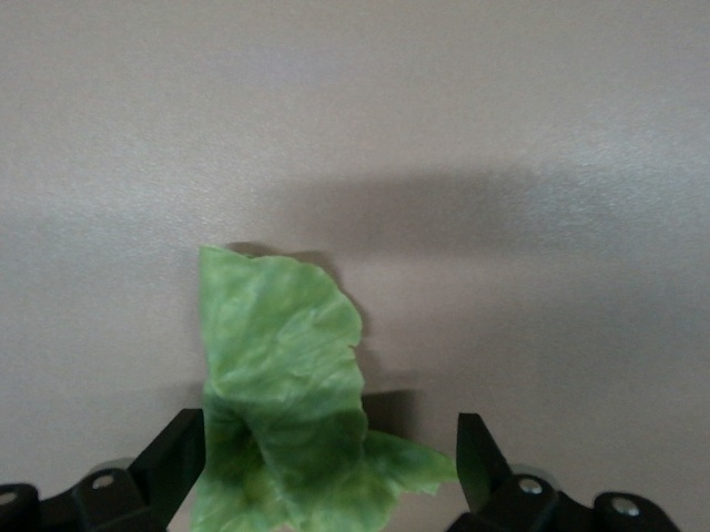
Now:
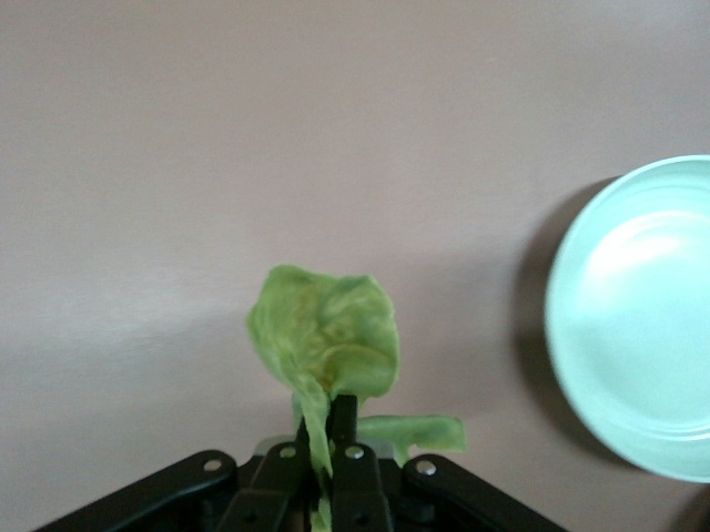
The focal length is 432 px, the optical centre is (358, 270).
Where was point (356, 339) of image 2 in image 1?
moved
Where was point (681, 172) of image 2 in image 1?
out of view
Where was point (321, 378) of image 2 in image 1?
moved
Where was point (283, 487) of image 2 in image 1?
on the gripper
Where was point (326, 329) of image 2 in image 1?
moved
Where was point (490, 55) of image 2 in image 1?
out of view
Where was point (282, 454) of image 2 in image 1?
on the gripper
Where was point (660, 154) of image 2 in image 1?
out of view
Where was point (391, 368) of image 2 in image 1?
moved
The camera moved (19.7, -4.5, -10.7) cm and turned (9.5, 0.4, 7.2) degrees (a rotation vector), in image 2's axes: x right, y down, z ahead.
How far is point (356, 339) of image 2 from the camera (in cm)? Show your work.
Same point in image 1: it moved, so can't triangulate
Depth ~ 14.6 cm
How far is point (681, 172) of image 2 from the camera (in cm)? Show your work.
Same point in image 1: out of view, so can't triangulate
Depth ~ 27.4 cm
